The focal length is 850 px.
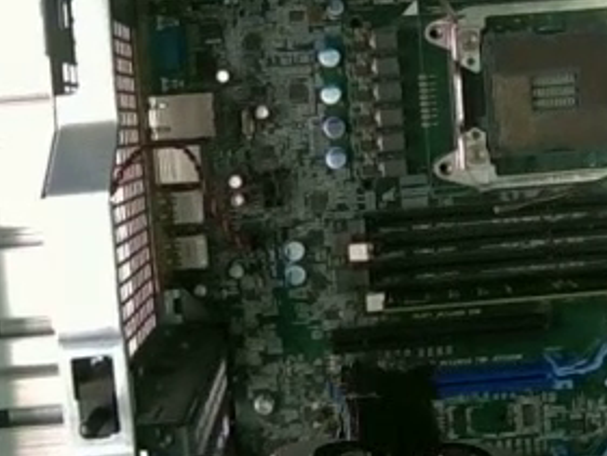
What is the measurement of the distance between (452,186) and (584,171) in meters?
0.055

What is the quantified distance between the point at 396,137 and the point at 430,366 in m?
0.097

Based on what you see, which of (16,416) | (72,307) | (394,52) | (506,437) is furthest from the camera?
(16,416)

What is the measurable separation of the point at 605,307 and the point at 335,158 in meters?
0.129

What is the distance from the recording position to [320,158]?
1.145 feet

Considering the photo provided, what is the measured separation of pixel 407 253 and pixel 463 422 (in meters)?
0.076

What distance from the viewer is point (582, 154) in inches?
13.61

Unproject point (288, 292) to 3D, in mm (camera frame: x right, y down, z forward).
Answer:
(-6, 26, 357)

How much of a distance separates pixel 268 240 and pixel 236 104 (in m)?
0.057

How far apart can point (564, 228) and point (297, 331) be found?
0.390ft

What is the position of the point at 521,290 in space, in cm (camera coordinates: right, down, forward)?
(8.9, 2.5, 34.7)

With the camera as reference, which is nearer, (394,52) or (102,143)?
(102,143)

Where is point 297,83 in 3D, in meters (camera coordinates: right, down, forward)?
(-0.003, -0.059, 0.344)

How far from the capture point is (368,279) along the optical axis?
34.3cm

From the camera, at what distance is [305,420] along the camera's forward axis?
36.5cm

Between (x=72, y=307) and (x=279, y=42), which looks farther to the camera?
(x=279, y=42)

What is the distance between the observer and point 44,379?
0.384 metres

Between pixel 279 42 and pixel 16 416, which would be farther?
pixel 16 416

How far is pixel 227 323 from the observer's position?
35.9 centimetres

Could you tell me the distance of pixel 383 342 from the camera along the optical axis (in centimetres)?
35.6

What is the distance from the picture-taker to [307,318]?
35.9 centimetres

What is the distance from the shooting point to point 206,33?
1.127 feet

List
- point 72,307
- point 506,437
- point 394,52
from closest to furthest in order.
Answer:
point 72,307 → point 394,52 → point 506,437
